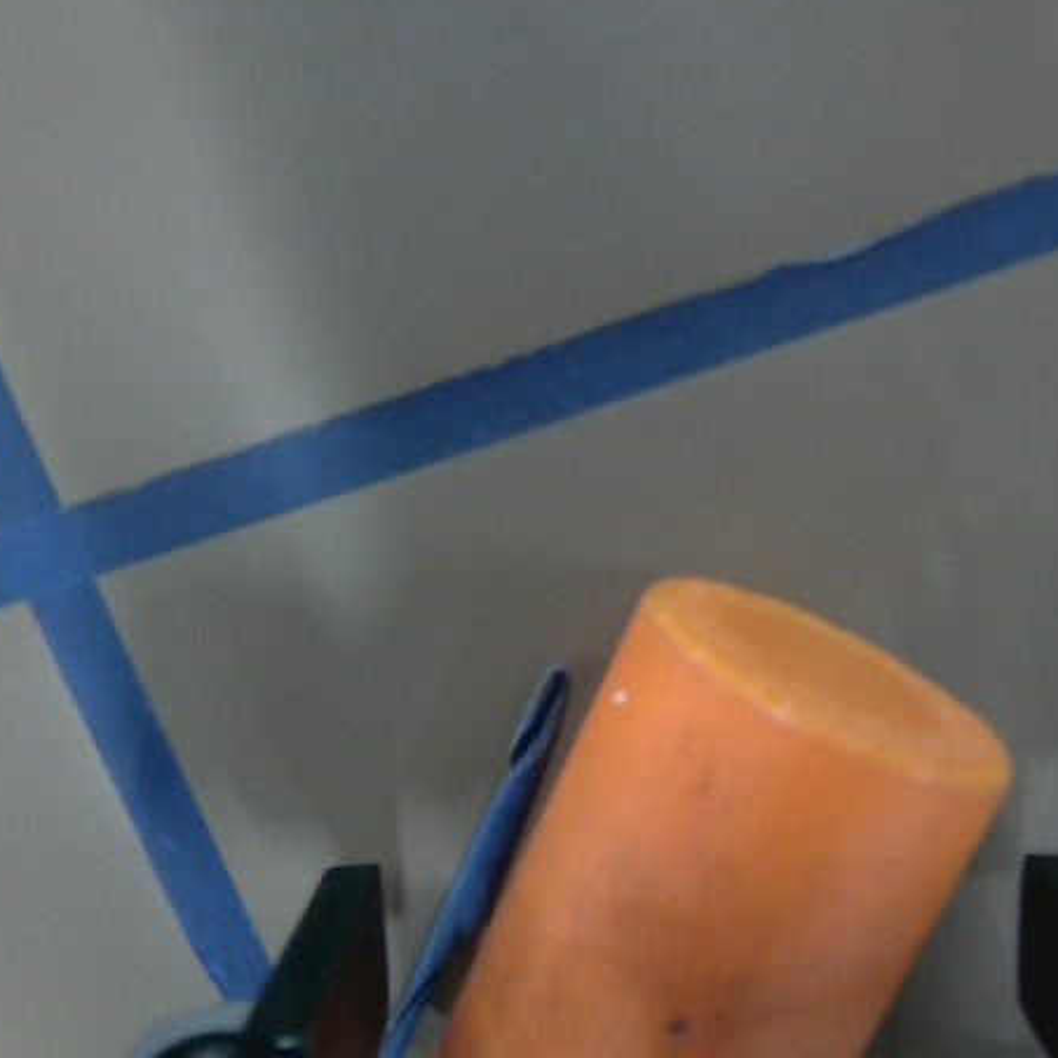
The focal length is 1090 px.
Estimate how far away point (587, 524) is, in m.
0.15
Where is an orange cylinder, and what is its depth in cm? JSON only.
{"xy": [761, 824], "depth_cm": 11.6}
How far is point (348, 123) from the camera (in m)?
0.14
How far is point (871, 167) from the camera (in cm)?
14.0
